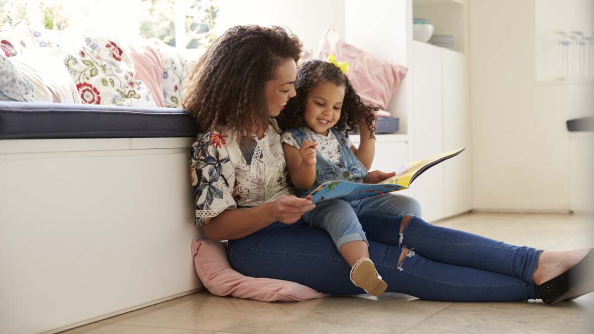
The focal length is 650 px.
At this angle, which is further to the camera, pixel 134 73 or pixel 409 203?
pixel 134 73

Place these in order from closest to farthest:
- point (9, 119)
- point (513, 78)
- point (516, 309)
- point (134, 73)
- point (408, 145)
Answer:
point (9, 119) < point (516, 309) < point (134, 73) < point (408, 145) < point (513, 78)

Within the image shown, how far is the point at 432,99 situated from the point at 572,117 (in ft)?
3.00

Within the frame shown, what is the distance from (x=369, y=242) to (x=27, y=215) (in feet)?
2.86

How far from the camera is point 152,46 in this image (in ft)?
9.18

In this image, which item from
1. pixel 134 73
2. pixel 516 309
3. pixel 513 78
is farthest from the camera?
pixel 513 78

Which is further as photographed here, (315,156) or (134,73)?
(134,73)

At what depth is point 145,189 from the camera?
1713 mm

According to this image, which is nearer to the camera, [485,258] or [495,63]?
[485,258]

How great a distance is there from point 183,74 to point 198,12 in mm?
1281

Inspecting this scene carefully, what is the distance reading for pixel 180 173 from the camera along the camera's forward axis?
1827 millimetres

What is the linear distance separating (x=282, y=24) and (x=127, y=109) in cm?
223

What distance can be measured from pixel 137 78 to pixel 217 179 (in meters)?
1.01

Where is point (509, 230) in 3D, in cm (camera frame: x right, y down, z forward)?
(104, 31, 319)

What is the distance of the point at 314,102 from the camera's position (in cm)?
194

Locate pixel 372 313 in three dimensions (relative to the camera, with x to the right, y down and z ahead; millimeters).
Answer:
(183, 357, 1587)

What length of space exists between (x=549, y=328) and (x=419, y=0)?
2.99m

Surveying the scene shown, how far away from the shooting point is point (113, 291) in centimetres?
162

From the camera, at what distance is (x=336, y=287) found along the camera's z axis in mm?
1757

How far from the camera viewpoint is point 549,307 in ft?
5.26

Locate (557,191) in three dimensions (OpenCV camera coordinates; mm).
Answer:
(1570, 149, 3945)

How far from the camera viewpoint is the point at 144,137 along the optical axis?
5.60 feet

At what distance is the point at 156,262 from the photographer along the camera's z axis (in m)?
1.74
